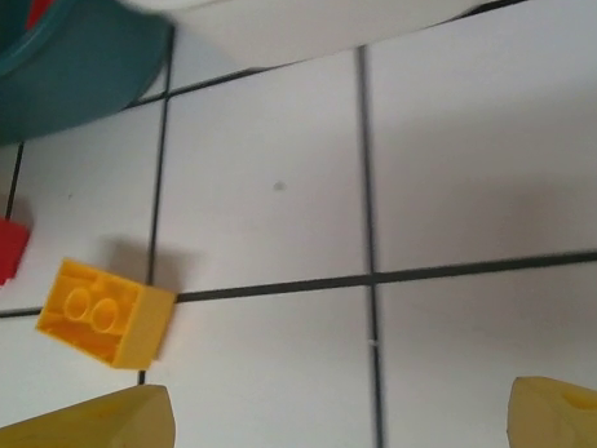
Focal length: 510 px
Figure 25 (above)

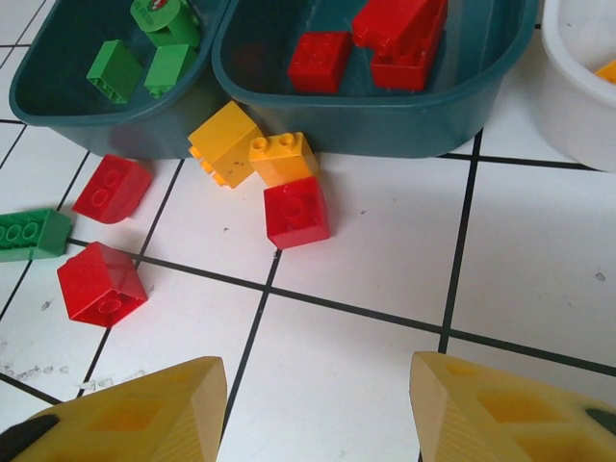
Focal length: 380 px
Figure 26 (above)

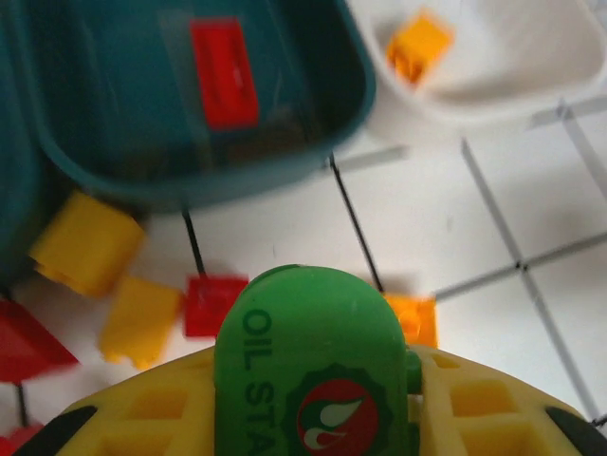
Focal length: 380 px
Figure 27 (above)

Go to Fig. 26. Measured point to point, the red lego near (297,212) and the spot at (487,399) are 15.3 cm apart.
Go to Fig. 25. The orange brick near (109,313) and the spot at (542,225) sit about 16.2 cm from each other.
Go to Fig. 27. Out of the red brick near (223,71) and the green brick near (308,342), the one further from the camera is the red brick.
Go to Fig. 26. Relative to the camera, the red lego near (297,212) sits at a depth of 21.1 cm.
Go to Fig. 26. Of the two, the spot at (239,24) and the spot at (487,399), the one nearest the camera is the spot at (487,399).
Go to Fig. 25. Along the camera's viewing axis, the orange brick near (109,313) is 20.3 cm out.
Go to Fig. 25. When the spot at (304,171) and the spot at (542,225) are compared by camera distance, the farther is the spot at (304,171).
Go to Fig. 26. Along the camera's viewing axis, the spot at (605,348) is 16.4 cm out.
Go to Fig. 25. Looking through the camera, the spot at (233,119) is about 22.8 cm away.
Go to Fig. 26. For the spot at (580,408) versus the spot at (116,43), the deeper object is the spot at (116,43).
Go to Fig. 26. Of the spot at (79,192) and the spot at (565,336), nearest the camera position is the spot at (565,336).
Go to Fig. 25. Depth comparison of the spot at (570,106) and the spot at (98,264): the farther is the spot at (98,264).
